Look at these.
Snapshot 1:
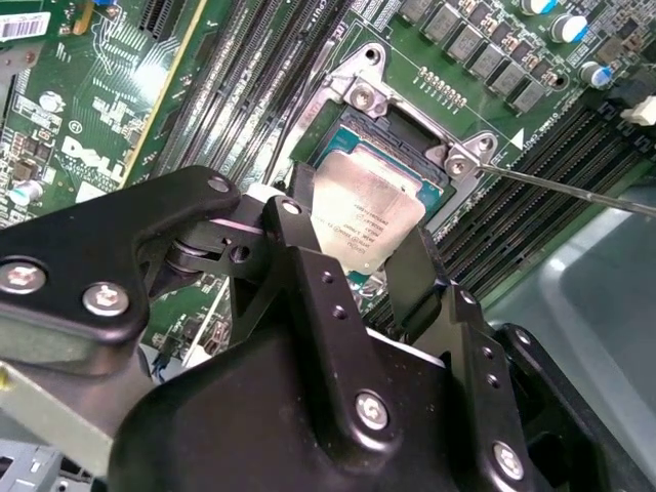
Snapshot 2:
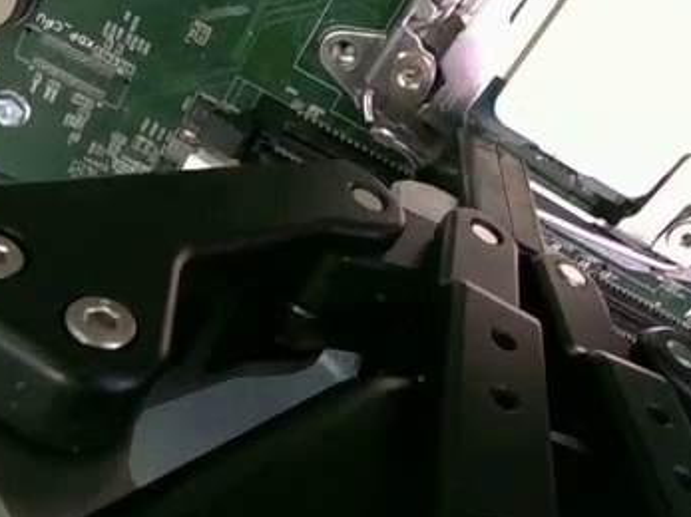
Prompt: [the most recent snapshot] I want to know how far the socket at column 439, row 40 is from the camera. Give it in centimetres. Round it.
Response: Looking through the camera, the socket at column 439, row 40 is about 15 cm away.

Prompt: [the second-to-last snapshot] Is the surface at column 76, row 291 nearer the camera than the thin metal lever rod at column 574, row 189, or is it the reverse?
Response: Of the surface at column 76, row 291 and the thin metal lever rod at column 574, row 189, the shallower in depth is the surface at column 76, row 291.

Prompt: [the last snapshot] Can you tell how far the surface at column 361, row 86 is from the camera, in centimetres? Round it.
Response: The surface at column 361, row 86 has a depth from the camera of 16 cm.

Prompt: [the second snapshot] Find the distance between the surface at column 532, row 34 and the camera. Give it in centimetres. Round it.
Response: The distance from the camera to the surface at column 532, row 34 comes out to 14 cm.

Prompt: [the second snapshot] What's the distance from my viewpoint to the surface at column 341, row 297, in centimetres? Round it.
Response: The camera sees the surface at column 341, row 297 at a depth of 11 cm.

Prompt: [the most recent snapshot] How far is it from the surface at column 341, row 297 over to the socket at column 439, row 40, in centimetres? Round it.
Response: The straight-line distance between the surface at column 341, row 297 and the socket at column 439, row 40 is 6 cm.

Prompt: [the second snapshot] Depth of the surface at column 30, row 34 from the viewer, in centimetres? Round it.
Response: The surface at column 30, row 34 appears at a camera distance of 16 cm.

